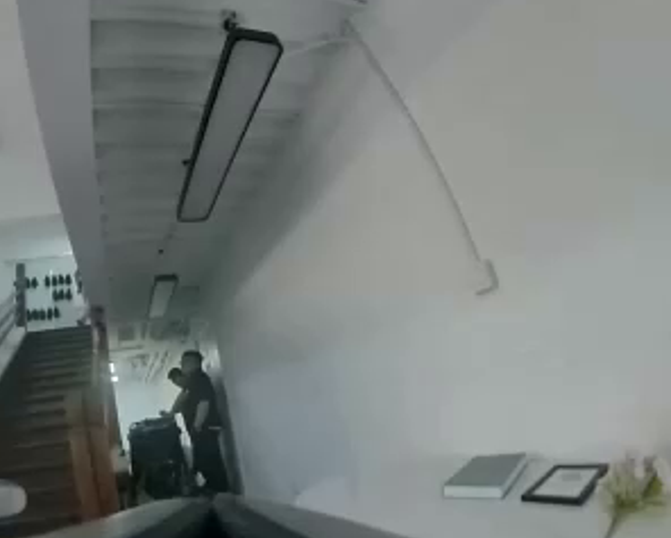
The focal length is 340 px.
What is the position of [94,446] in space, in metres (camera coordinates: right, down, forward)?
(-0.941, 0.718, 1.020)

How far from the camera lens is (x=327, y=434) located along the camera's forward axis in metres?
1.914

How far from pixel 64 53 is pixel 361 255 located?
1498mm

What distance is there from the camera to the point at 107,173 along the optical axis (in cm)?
177.2

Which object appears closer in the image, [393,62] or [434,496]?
[434,496]

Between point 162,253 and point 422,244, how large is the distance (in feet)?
7.923

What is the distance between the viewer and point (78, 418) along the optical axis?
1022 millimetres

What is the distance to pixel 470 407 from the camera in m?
1.197

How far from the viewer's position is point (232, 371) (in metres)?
3.272

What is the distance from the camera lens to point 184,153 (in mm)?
1940

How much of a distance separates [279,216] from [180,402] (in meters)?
2.567

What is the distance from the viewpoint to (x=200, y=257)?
3227 mm

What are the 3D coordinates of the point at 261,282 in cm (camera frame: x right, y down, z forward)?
(-54.8, 9.7, 258.2)

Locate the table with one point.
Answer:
(653, 534)

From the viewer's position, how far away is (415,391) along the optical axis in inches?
55.21

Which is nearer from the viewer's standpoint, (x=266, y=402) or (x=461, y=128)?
(x=461, y=128)

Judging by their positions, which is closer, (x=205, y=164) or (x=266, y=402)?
(x=205, y=164)

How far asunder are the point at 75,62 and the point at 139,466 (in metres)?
3.686
